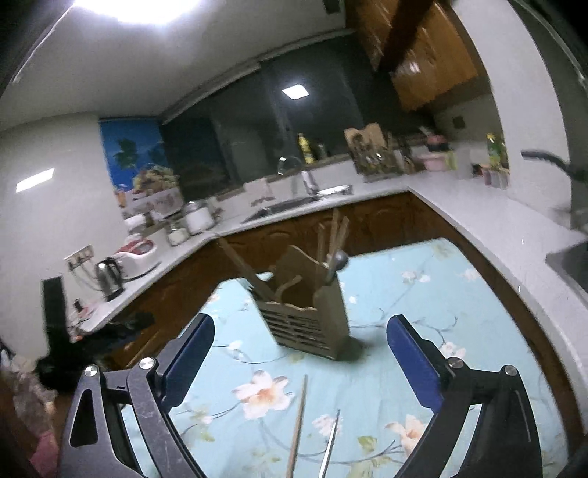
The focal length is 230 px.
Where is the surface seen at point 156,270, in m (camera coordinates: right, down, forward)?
(-0.895, 0.111, 1.219)

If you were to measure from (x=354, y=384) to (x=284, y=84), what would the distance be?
2.239 m

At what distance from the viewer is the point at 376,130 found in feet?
4.759

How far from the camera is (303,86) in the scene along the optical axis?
1.650 meters

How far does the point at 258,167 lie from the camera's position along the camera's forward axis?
2.044 metres

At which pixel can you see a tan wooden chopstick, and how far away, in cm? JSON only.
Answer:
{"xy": [297, 430], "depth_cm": 24.6}

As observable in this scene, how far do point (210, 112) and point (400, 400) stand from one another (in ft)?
8.539

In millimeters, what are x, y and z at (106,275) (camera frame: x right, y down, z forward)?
(-1086, 129, 932)

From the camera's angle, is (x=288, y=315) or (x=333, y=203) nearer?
(x=288, y=315)

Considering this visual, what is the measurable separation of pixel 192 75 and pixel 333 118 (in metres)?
1.415

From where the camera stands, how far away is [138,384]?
5.6 centimetres

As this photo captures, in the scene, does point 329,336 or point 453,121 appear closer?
point 329,336

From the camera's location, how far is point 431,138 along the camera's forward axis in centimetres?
128.3

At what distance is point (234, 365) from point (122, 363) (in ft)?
2.923

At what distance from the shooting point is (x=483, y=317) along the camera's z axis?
29.3 centimetres

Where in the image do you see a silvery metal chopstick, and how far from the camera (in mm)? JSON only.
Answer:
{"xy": [330, 441], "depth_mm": 216}

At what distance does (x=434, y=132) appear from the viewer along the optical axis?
4.768 feet

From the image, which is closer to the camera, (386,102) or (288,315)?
(288,315)

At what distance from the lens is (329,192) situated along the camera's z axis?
1.671m
